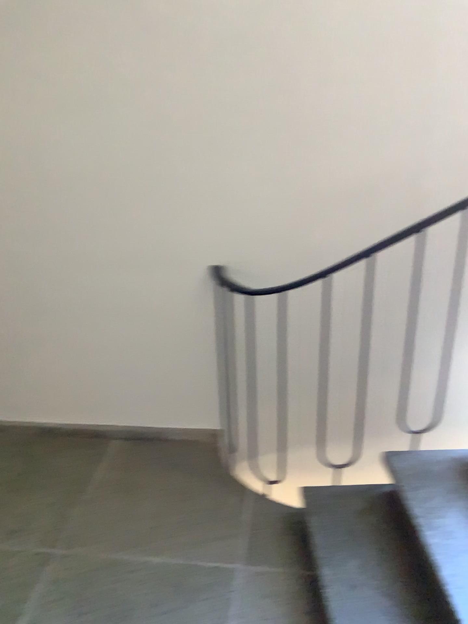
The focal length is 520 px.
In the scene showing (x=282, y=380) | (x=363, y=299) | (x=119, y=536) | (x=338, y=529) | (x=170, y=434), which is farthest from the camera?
(x=170, y=434)

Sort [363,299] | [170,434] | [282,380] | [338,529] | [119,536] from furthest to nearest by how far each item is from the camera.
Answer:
[170,434] → [282,380] → [363,299] → [119,536] → [338,529]

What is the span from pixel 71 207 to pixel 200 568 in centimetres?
147

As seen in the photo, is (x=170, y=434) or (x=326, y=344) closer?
(x=326, y=344)

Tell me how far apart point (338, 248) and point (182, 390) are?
97cm

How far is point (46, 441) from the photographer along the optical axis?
8.22ft

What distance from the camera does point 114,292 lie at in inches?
89.1

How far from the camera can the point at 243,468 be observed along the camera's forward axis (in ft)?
8.37

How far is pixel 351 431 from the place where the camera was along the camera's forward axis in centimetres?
238

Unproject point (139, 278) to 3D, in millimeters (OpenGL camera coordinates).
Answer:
(-404, 117, -2223)

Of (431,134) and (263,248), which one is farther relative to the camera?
(263,248)

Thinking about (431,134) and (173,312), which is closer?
(431,134)

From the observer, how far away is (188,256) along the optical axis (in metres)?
2.17

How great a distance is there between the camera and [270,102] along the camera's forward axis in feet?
6.24

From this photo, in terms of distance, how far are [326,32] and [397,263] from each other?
900mm

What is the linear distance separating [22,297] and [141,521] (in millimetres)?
1095

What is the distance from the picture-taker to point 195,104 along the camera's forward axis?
193cm

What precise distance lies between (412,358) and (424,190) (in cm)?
72

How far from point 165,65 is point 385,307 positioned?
4.19ft

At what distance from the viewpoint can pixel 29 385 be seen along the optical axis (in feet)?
8.14

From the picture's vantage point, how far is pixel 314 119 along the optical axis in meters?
1.91

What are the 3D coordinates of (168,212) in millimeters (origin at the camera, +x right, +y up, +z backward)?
(-263, 378, -2102)

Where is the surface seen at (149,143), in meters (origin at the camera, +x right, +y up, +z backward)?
(-0.33, 0.62, -2.00)
